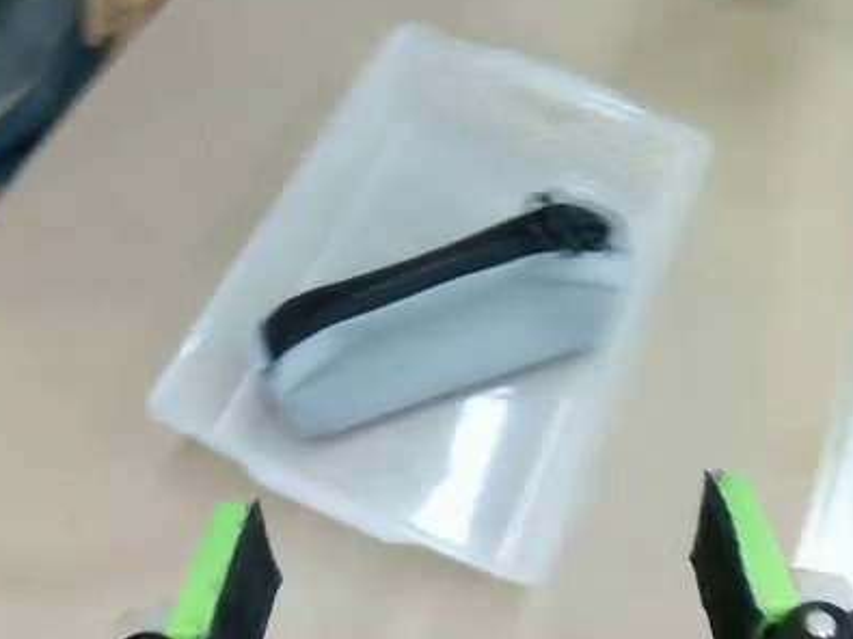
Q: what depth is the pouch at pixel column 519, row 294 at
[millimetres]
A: around 412 mm
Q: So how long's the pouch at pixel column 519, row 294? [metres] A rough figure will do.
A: around 0.21 m
